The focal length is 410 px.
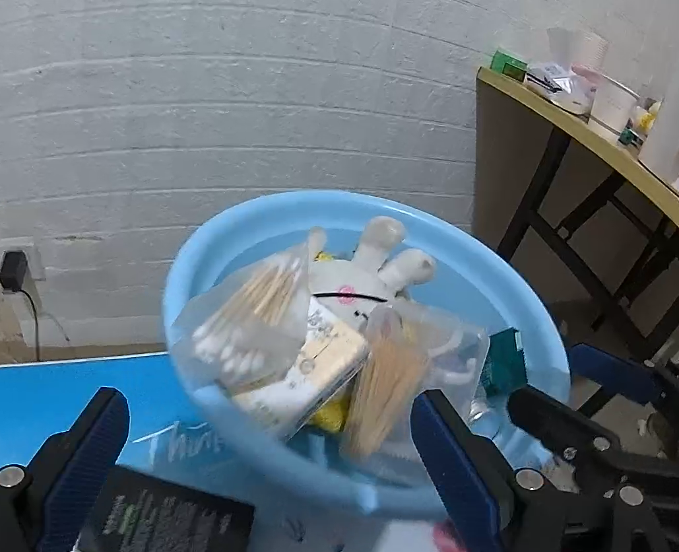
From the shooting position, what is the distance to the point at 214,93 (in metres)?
0.54

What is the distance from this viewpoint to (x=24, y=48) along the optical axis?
0.37 metres

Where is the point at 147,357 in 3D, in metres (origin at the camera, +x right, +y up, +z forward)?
(-0.140, -0.061, 0.271)

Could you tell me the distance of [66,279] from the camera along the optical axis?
64.3cm

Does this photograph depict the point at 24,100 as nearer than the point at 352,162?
Yes

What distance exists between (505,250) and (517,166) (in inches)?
7.59

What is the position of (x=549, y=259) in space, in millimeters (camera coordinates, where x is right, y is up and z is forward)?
(663, 51, 1145)

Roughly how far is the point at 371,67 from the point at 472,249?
415mm

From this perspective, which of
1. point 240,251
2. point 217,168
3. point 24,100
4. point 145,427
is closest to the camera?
point 145,427

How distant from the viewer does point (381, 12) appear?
20.81 inches

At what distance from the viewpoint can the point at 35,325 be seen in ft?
2.21

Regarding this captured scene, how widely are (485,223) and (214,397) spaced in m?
0.88

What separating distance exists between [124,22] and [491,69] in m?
0.61

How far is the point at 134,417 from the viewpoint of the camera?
0.23m

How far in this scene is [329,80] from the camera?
1.911ft

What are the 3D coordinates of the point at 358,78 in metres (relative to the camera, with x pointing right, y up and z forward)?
(0.041, 0.313, 0.595)

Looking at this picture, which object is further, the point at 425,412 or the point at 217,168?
the point at 217,168

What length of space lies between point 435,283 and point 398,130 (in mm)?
439

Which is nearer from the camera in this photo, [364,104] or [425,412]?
[425,412]

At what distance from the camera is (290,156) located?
2.139ft

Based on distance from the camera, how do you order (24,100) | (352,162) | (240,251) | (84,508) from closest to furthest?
(84,508) → (240,251) → (24,100) → (352,162)

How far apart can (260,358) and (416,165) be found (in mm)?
665

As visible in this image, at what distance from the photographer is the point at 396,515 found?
0.453 ft
